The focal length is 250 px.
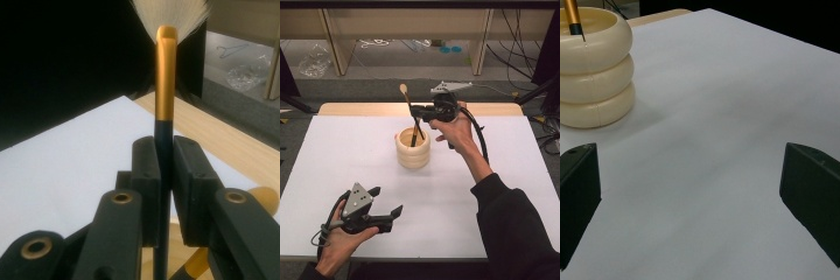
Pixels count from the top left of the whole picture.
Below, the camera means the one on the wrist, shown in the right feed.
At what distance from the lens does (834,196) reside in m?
0.080

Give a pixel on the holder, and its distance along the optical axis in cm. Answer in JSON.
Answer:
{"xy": [582, 70], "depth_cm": 21.2}

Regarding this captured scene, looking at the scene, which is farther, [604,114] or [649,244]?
[604,114]

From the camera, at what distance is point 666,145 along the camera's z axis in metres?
0.262

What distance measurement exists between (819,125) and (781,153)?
0.260 feet

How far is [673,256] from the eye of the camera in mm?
180

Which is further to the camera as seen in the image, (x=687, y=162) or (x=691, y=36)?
(x=691, y=36)

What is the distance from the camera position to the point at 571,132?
256mm

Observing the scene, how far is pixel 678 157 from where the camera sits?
25.0 cm

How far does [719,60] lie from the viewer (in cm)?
42.0

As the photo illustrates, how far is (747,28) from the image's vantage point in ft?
1.766

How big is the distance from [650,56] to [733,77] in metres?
0.139

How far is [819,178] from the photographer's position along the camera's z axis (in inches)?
3.41

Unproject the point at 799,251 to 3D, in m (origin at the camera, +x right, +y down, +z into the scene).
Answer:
(0.074, 0.083, 0.198)

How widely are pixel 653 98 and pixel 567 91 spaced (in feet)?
0.382

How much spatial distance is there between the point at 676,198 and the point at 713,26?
429 mm

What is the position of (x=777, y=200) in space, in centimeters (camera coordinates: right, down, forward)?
(6.7, 5.2, 23.0)

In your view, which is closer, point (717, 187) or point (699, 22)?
point (717, 187)
